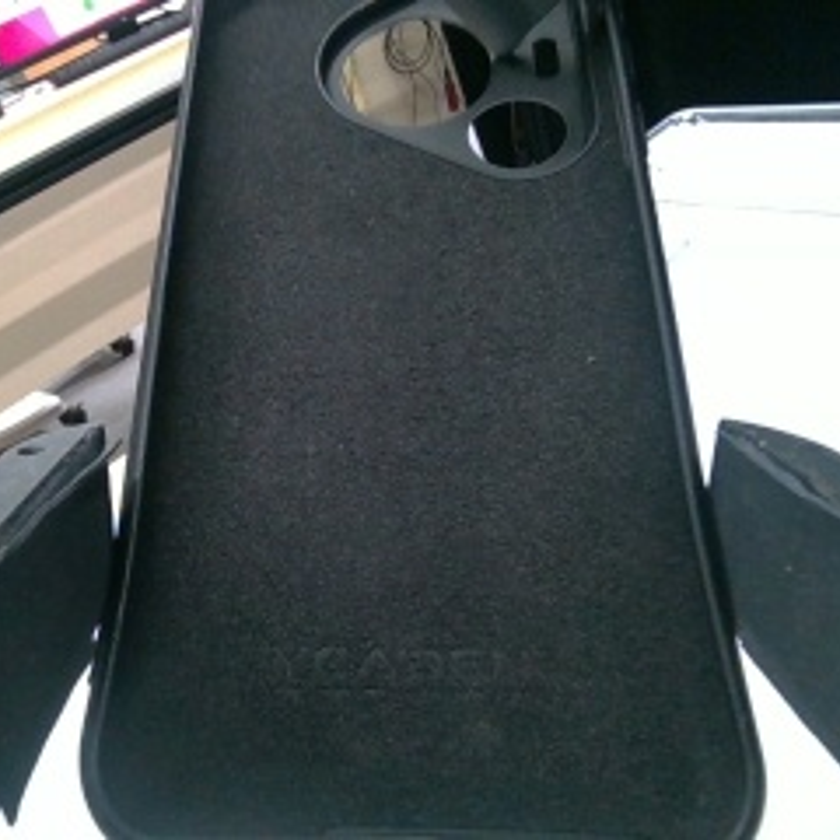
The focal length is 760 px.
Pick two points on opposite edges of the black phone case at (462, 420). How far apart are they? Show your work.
Real size ≈ 6.8 cm
Opposite edges: (138, 420), (687, 420)
Size in the image = 687 - 138 = 549 px
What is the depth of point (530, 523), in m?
0.088
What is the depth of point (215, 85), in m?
0.127
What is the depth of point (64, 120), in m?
1.267
